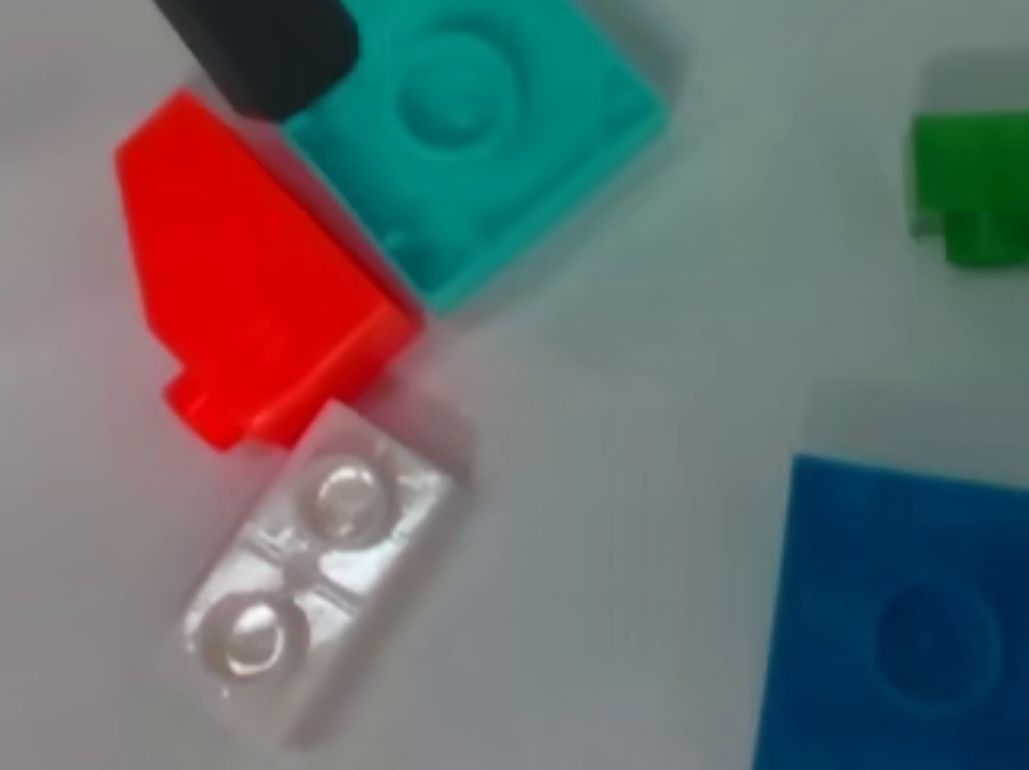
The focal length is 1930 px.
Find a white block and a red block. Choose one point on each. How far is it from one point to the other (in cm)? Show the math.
White block: pixel (308, 579), depth ≈ 18.9 cm
Red block: pixel (273, 321), depth ≈ 18.9 cm
Difference in the image plane ≈ 2.5 cm
Depth difference = 18.9 − 18.9 = 0.0 cm
Total distance = √(difference in the image plane² + depth difference²) = √(2.5² + 0.0²) = 2.5 cm
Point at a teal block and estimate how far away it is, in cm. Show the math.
Position in the image: (484, 113)
Opposite edges: (344, 196), (571, 0)
Apparent size = √((571 − 344)² + (196 − 0)²) = 300 px
Actual size ≈ 3.1 cm
Distance from the camera = focal length × actual size ÷ apparent size = 1930 × 3.1 ÷ 300 = 19.9 cm
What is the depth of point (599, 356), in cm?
20.2
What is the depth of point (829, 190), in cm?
20.5
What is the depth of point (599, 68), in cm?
19.8
